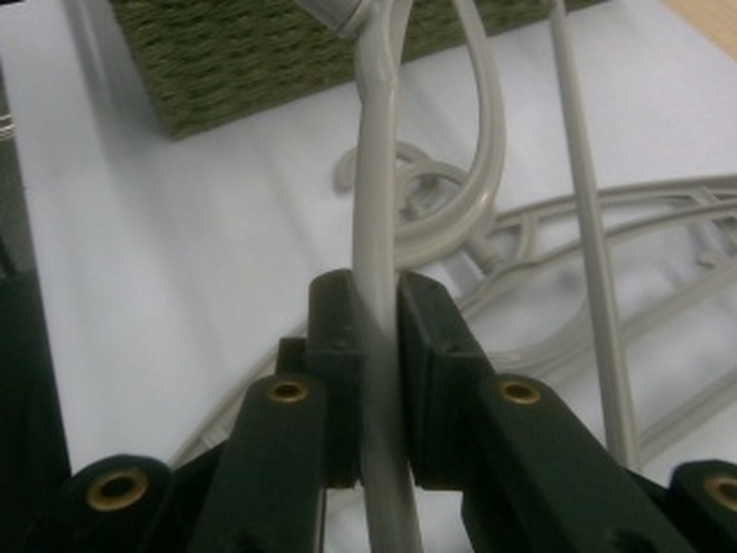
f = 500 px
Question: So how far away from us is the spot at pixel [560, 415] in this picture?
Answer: 2.7 inches.

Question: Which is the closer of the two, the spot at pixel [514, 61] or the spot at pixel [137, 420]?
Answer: The spot at pixel [137, 420].

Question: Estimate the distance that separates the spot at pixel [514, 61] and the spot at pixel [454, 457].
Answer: 14.3 inches.

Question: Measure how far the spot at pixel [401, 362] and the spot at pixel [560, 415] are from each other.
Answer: 1.1 inches.

